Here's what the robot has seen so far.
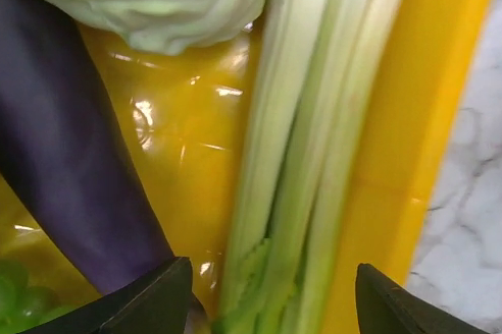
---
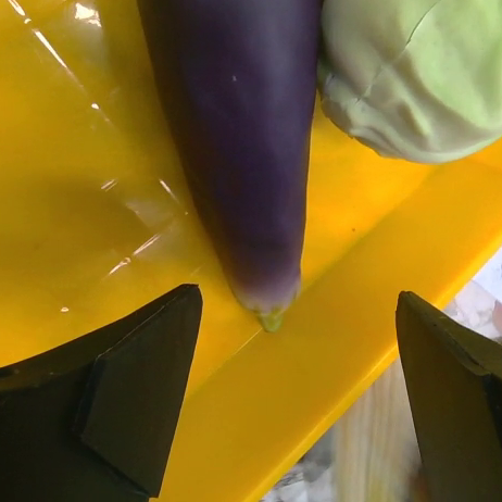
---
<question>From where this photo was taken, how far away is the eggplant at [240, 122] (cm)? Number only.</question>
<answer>11.9</answer>
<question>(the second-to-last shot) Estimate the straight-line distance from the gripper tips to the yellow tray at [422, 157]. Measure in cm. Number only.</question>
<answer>7.3</answer>
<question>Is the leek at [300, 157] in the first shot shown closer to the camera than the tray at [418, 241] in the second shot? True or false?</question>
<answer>True.</answer>
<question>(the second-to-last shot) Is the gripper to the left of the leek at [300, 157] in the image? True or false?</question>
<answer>True.</answer>
